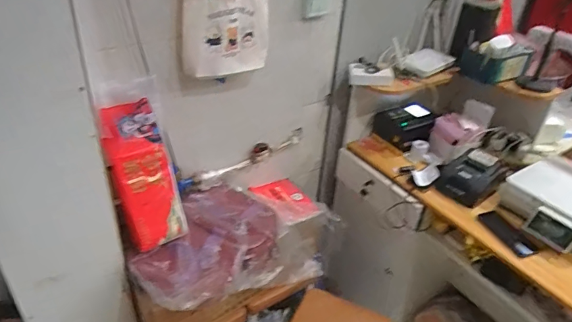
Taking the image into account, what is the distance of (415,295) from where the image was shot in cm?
169.3

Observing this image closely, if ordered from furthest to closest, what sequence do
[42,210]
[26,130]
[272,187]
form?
[272,187]
[42,210]
[26,130]

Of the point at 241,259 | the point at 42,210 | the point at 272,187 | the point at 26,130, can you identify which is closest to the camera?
the point at 26,130

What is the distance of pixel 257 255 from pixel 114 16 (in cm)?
70.8

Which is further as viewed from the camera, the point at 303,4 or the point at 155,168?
the point at 303,4

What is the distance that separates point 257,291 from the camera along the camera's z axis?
131.8 cm

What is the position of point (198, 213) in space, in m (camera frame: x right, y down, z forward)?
(-0.258, 0.154, 1.244)

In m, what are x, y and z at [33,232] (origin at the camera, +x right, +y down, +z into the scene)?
(-0.581, 0.164, 0.958)

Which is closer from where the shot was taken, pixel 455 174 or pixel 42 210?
pixel 42 210

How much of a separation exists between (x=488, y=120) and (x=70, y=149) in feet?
4.20

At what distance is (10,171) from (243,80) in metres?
0.63

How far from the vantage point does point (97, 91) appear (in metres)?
0.96

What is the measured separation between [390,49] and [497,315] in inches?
39.33

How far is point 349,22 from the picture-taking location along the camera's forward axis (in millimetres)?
1360

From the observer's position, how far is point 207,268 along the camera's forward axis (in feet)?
3.53

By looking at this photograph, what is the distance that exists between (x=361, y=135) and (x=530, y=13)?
98.6cm

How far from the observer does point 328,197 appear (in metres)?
1.67

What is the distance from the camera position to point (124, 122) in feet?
3.34

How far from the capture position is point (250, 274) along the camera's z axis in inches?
47.38

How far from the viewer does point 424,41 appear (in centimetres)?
156.7

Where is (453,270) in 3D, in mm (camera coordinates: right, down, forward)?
(630, 415, 1663)

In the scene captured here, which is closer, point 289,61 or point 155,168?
point 155,168

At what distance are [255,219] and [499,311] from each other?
3.117 feet
